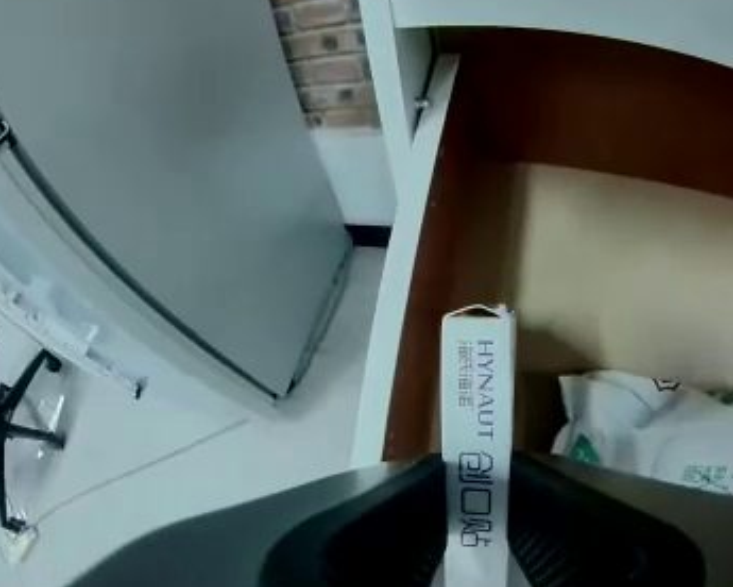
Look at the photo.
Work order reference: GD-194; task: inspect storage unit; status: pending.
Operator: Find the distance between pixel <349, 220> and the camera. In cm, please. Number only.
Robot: 95.5
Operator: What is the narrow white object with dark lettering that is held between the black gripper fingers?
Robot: It is a slim white box.
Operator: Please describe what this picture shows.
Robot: A gripper with black fingers holds a slim white box marked HYNAUT over an open drawer containing a soft white packet, with a large grey panel, a pale floor and part of a brick-patterned wall visible to the left.
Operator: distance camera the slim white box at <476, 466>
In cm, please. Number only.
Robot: 8.8
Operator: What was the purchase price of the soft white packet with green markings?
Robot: The purchase price of the packet cannot be determined from the photograph.
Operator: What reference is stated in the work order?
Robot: GD-194
